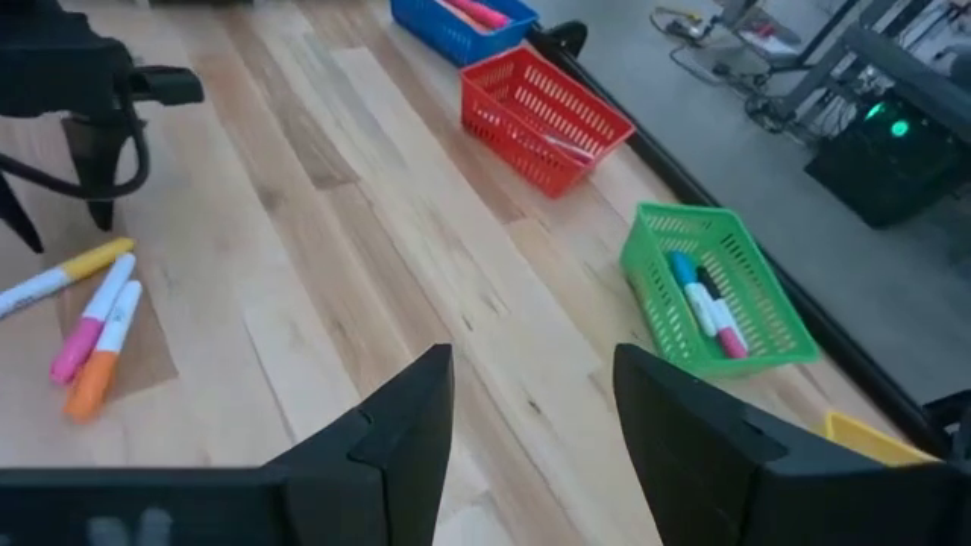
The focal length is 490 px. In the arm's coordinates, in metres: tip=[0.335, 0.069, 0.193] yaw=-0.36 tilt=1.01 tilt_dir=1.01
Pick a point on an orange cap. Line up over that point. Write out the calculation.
Orange cap: at (88, 389)
Spot straight below the gripper: (391, 517)
Offset right in the picture ≈ -0.169 m
Offset up in the picture ≈ 0.053 m
Picture right, in the arm's axes = (cos(yaw), sin(yaw)) = (cos(-0.36), sin(-0.36)) = (0.936, -0.352)
Picture up, in the arm's axes = (-sin(yaw), cos(yaw)) = (0.352, 0.936)
Move = offset right · picture right + offset up · picture up = -0.169 · (0.936, -0.352) + 0.053 · (0.352, 0.936) = (-0.140, 0.109) m
New position = tip + move = (0.335, 0.069) + (-0.140, 0.109) = (0.195, 0.178) m
Length of the move = √((-0.140)² + 0.109²) = 0.177 m
Lined up before the move (within 0.02 m)? 0.177 ≥ 0.02, so no
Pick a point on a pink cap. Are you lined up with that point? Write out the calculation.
Pink cap: at (79, 343)
Spot straight below the gripper: (391, 517)
Offset right in the picture ≈ -0.184 m
Offset up in the picture ≈ 0.077 m
Picture right, in the arm's axes = (cos(yaw), sin(yaw)) = (cos(-0.36), sin(-0.36)) = (0.936, -0.352)
Picture up, in the arm's axes = (-sin(yaw), cos(yaw)) = (0.352, 0.936)
Move = offset right · picture right + offset up · picture up = -0.184 · (0.936, -0.352) + 0.077 · (0.352, 0.936) = (-0.145, 0.137) m
New position = tip + move = (0.335, 0.069) + (-0.145, 0.137) = (0.190, 0.206) m
Length of the move = √((-0.145)² + 0.137²) = 0.199 m
Lined up (within 0.02 m)? 0.199 ≥ 0.02, so no
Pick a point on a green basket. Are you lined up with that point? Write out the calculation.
Green basket: at (703, 232)
Spot straight below the gripper: (391, 517)
Offset right in the picture ≈ 0.259 m
Offset up in the picture ≈ 0.252 m
Picture right, in the arm's axes = (cos(yaw), sin(yaw)) = (cos(-0.36), sin(-0.36)) = (0.936, -0.352)
Picture up, in the arm's axes = (-sin(yaw), cos(yaw)) = (0.352, 0.936)
Move = offset right · picture right + offset up · picture up = 0.259 · (0.936, -0.352) + 0.252 · (0.352, 0.936) = (0.331, 0.145) m
New position = tip + move = (0.335, 0.069) + (0.331, 0.145) = (0.666, 0.214) m
Length of the move = √(0.331² + 0.145²) = 0.361 m
Lined up (within 0.02 m)? 0.361 ≥ 0.02, so no
